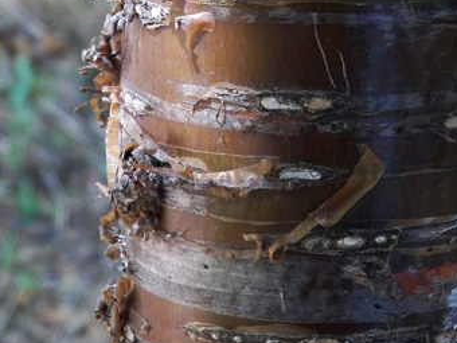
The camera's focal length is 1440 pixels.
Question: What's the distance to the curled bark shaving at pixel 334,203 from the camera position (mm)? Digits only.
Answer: 373

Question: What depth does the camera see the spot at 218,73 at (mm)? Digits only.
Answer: 380

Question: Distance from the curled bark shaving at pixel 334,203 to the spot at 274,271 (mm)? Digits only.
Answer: 25

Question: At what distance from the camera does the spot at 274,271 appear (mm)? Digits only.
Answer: 379

